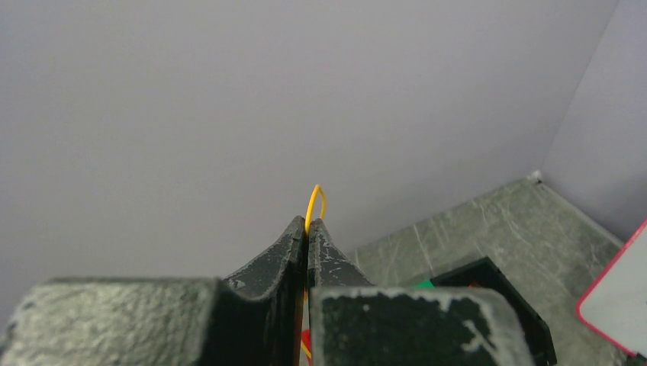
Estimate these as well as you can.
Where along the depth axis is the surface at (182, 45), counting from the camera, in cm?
36.1 cm

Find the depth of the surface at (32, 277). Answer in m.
0.477 m

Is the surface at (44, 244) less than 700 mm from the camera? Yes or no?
yes

